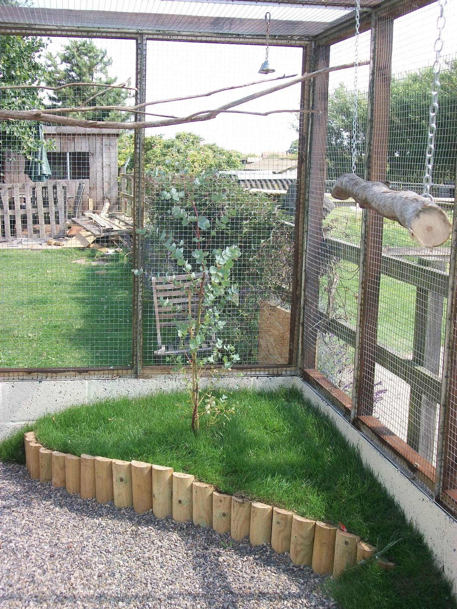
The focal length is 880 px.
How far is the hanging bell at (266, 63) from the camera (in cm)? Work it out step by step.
Edges: (269, 13), (262, 74)
Physical size ≈ 28.1 cm
Apparent size = √((269 − 262)² + (74 − 13)²) = 61 px
Depth = focal length × physical size / apparent size = 880 × 28.1 / 61 = 405.4 cm
